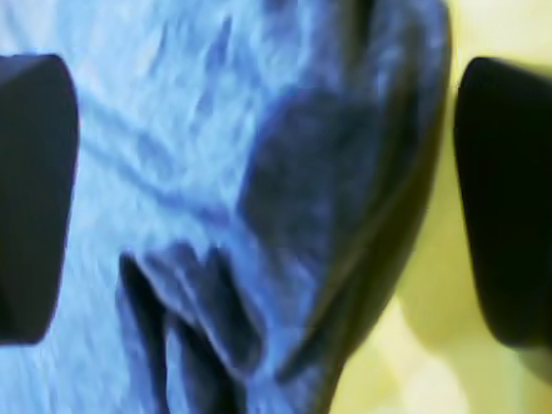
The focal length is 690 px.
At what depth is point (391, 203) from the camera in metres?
0.14

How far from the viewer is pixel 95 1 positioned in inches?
9.95

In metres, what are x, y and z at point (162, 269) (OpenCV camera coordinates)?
(-0.031, 0.016, 0.190)

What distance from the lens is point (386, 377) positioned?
14.2 cm

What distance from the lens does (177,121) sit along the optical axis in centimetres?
19.1

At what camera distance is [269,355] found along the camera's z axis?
15.9 centimetres

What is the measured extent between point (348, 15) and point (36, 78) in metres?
0.07

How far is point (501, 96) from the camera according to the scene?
88 millimetres

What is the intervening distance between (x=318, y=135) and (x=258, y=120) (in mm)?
19

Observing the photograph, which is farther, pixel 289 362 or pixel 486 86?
pixel 289 362

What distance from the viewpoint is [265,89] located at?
15.3cm

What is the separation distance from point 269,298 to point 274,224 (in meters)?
0.02

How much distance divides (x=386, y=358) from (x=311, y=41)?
67 mm

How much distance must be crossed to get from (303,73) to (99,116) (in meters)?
0.12

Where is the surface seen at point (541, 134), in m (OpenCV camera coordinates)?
(0.032, -0.009, 0.081)

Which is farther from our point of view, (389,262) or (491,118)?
(389,262)

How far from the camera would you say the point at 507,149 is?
0.288ft

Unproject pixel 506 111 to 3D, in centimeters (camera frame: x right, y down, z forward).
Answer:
(3.0, -1.2, 8.7)

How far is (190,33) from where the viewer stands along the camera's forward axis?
0.18 metres

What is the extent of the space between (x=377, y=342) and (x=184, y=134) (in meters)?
0.08
